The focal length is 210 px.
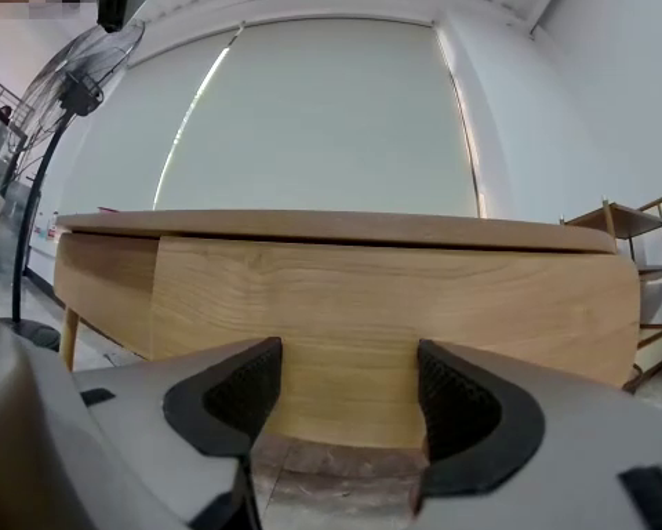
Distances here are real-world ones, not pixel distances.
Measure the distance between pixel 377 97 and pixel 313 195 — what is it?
2.363ft

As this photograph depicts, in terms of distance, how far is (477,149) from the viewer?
2.748ft

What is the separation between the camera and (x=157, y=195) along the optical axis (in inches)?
38.34

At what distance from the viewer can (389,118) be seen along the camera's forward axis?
3.032 ft

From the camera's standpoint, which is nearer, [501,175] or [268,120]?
[501,175]

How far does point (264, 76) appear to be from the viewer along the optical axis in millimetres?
1006

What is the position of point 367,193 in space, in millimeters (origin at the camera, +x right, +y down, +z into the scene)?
(165, -322, 897)

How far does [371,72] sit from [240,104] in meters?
0.847

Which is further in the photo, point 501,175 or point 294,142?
point 294,142

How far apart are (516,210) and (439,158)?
1.542 feet

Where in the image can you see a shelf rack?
(632, 260)

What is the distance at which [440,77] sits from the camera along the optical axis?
0.936 m

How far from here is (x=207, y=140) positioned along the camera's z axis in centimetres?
98.2

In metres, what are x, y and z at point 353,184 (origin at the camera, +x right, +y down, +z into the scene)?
(0.103, -0.371, 0.905)

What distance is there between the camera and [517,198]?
24.75 inches

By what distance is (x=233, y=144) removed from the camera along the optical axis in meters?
0.965

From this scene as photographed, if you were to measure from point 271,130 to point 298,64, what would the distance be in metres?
0.608

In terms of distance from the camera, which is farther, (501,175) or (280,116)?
(280,116)
